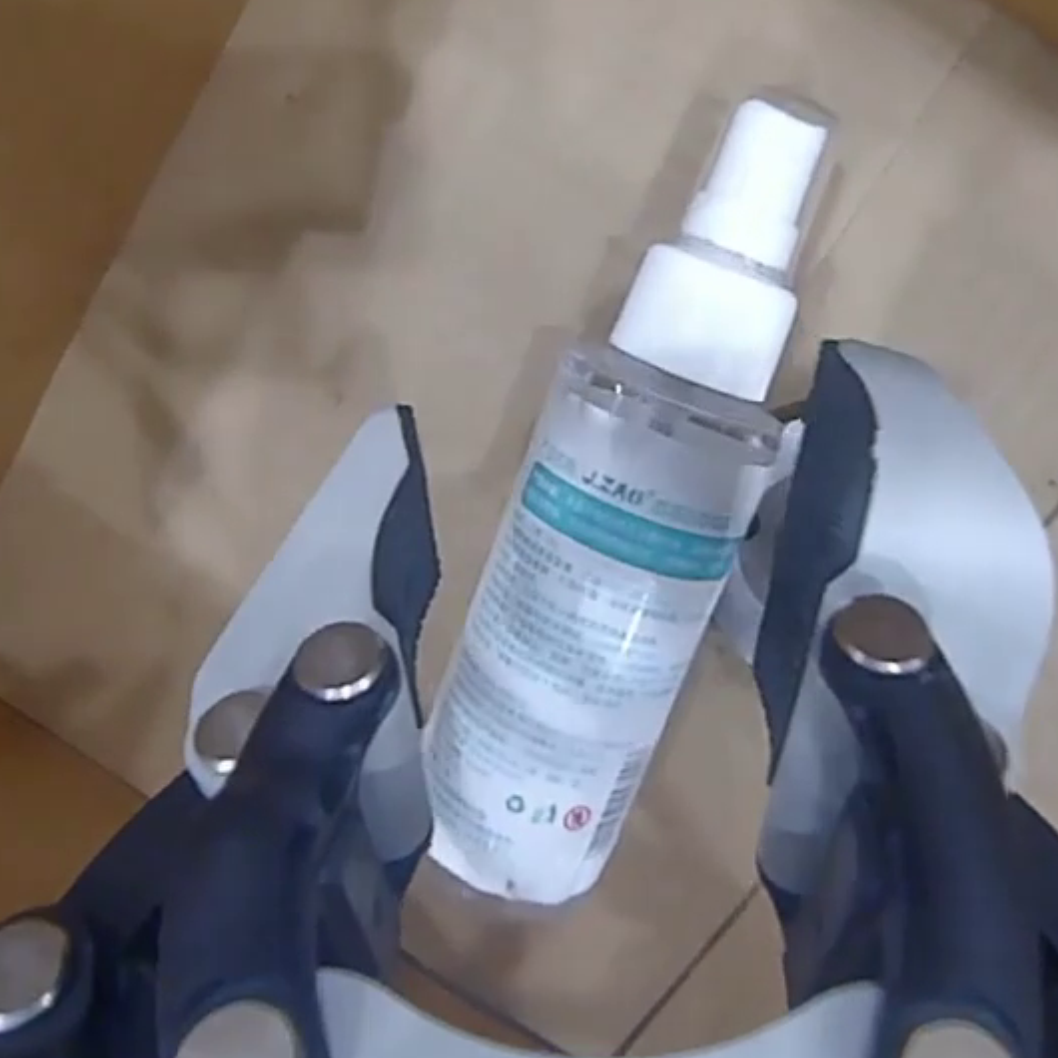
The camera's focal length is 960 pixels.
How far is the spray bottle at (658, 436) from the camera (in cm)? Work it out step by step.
True span ≈ 13.2 cm
Endpoints: (482, 892), (786, 106)
Span in pixels = √((786 − 482)² + (892 − 106)²) = 843 px
Depth = focal length × true span ÷ span in pixels = 960 × 13.2 ÷ 843 = 15.0 cm
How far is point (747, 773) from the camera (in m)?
0.185
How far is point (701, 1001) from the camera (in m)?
0.193
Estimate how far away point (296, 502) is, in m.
0.189
